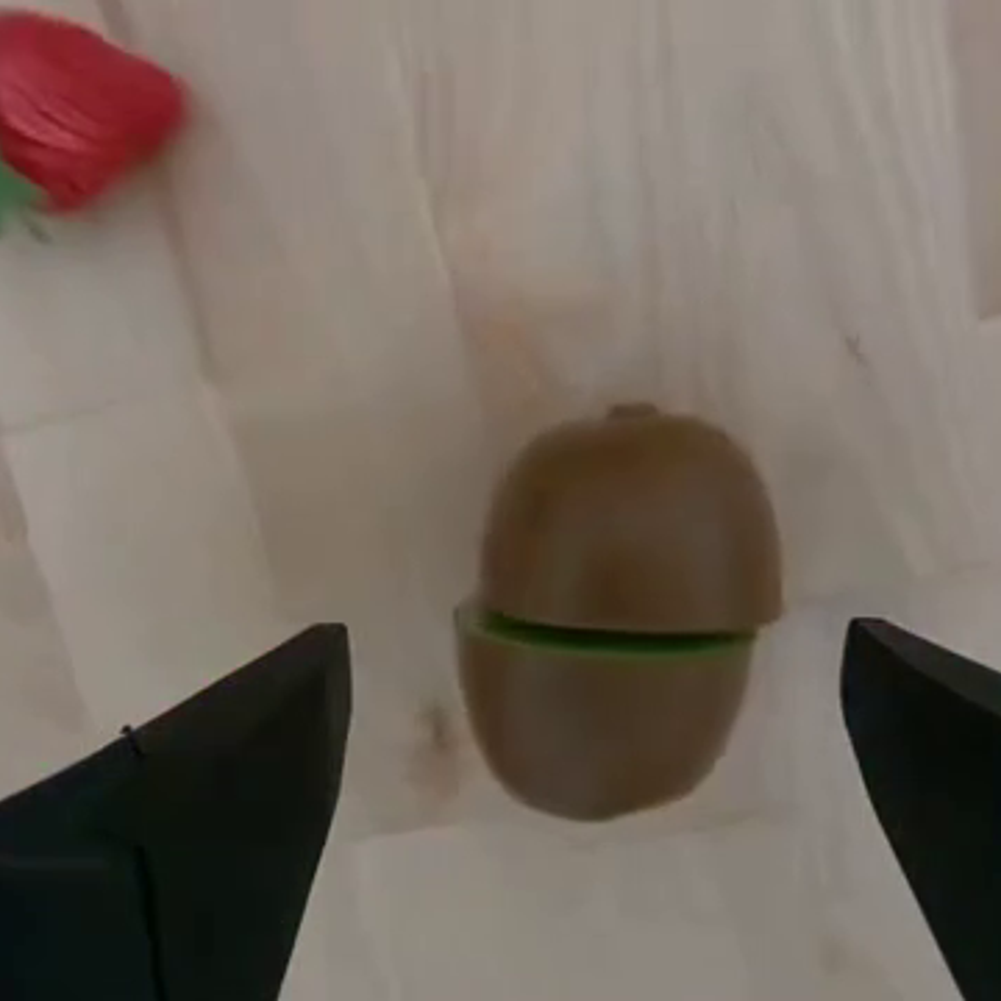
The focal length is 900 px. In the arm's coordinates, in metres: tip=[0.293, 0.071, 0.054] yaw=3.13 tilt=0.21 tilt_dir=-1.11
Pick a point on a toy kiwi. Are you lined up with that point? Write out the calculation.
Toy kiwi: at (615, 646)
Going straight down, the gripper lands at: (593, 597)
Gap right in the picture ≈ 0.003 m
Gap up in the picture ≈ -0.008 m
Picture right, in the arm's axes = (cos(yaw), sin(yaw)) = (cos(3.13), sin(3.13)) = (-1.000, 0.012)
Picture up, in the arm's axes = (-sin(yaw), cos(yaw)) = (-0.012, -1.000)
Move = gap right × picture right + gap up × picture up = 0.003 × (-1.000, 0.012) + (-0.008) × (-0.012, -1.000) = (-0.003, 0.008) m
Goal = tip + move = (0.293, 0.071) + (-0.003, 0.008) = (0.290, 0.079) m
Length of the move = √((-0.003)² + 0.008²) = 0.009 m
Lined up (within 0.02 m)? 0.009 < 0.02, so yes
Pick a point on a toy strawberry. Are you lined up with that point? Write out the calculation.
Toy strawberry: at (45, 109)
Going straight down, the gripper lands at: (593, 597)
Gap right in the picture ≈ -0.086 m
Gap up in the picture ≈ 0.073 m
Picture right, in the arm's axes = (cos(yaw), sin(yaw)) = (cos(3.13), sin(3.13)) = (-1.000, 0.012)
Picture up, in the arm's axes = (-sin(yaw), cos(yaw)) = (-0.012, -1.000)
Move = gap right × picture right + gap up × picture up = -0.086 × (-1.000, 0.012) + 0.073 × (-0.012, -1.000) = (0.085, -0.074) m
Goal = tip + move = (0.293, 0.071) + (0.085, -0.074) = (0.378, -0.003) m
Length of the move = √(0.085² + (-0.074)²) = 0.113 m
Lined up (within 0.02 m)? 0.113 ≥ 0.02, so no
